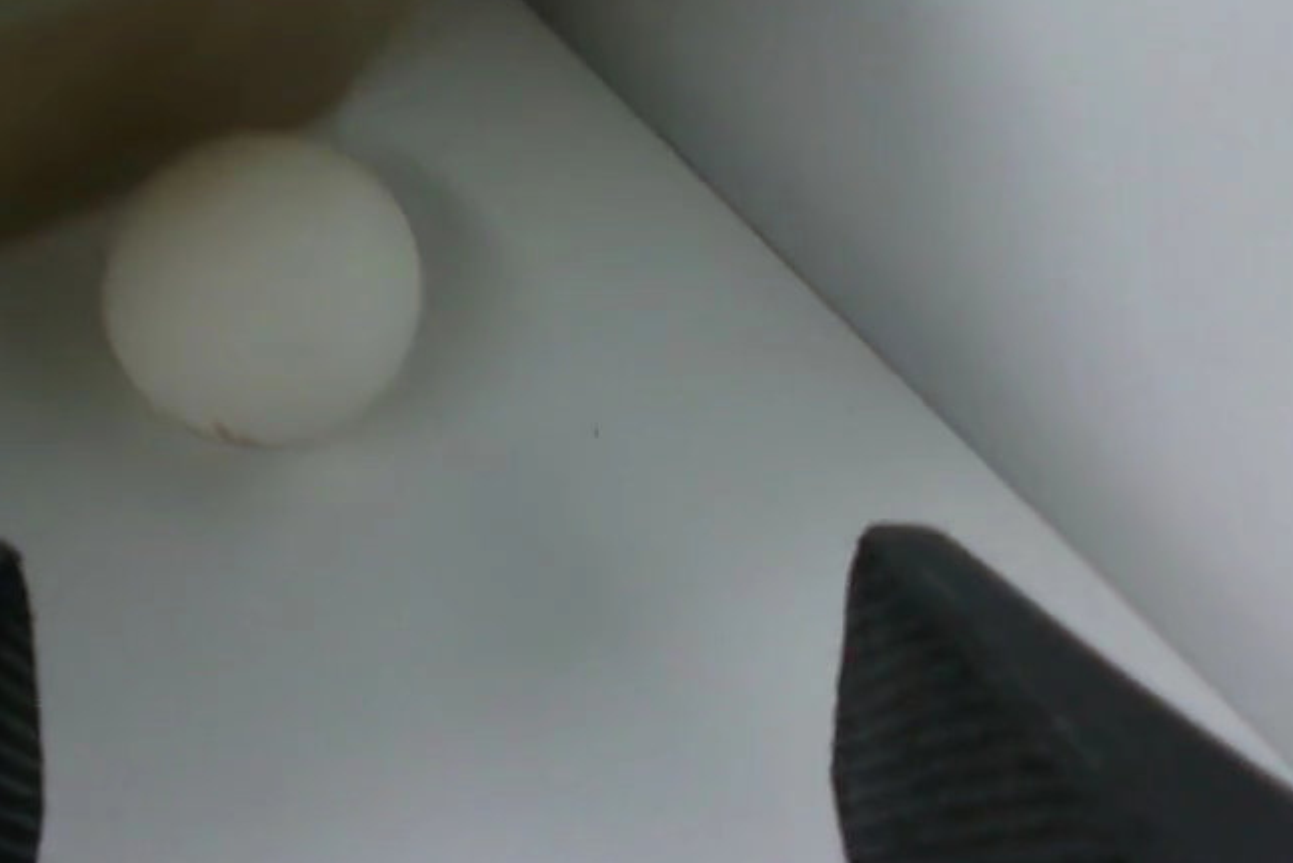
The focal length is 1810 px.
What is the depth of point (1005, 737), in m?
0.090
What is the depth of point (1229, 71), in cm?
22.7
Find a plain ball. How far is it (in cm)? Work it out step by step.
Position in the image: (261, 269)
Endpoints: (112, 244), (415, 335)
Apparent size = sqrt((415 - 112)^2 + (335 - 244)^2) = 316 px
Actual size: about 4.0 cm
Distance from the camera = focal length * actual size / apparent size = 1810 * 4.0 / 316 = 22.9 cm
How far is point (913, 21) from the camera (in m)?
0.261
